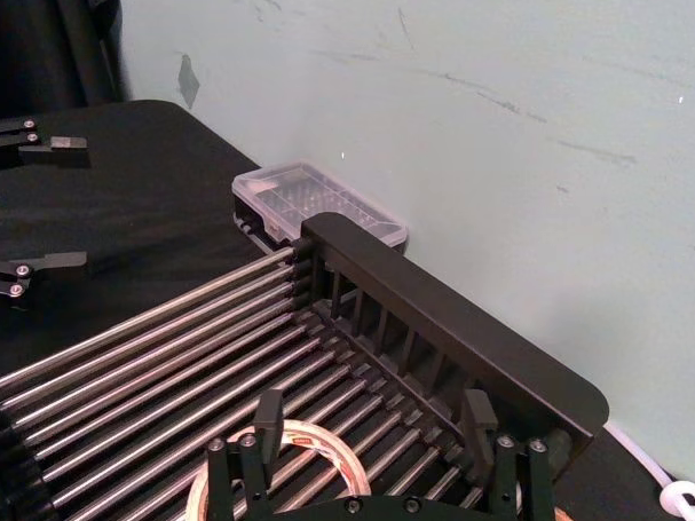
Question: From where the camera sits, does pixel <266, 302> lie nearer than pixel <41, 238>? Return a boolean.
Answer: True

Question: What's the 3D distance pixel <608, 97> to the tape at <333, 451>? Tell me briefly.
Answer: approx 244mm

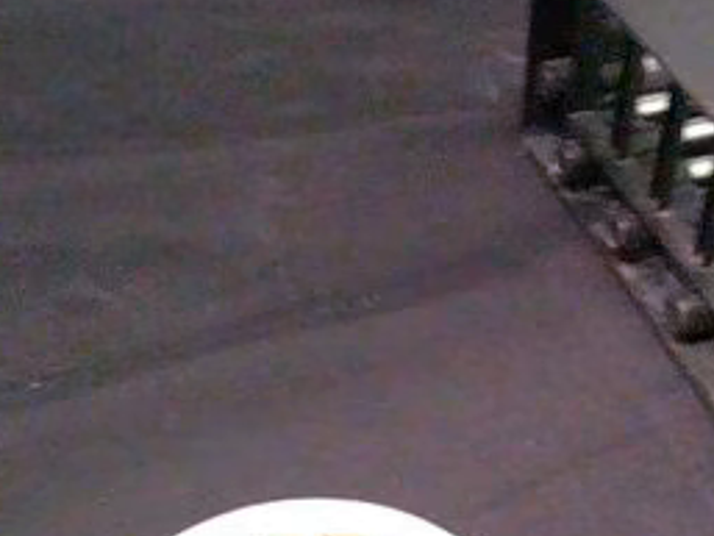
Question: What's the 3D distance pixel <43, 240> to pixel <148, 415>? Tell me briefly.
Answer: approx 72mm

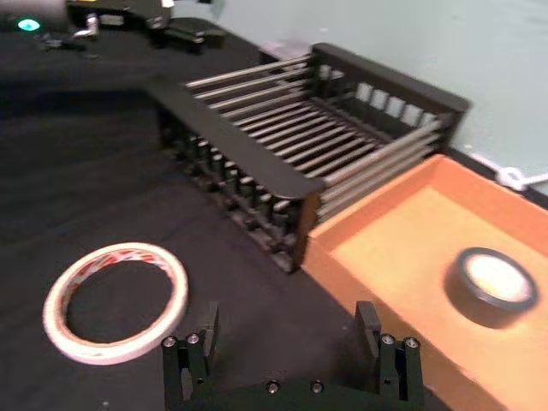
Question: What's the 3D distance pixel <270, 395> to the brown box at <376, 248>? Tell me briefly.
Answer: approx 207mm

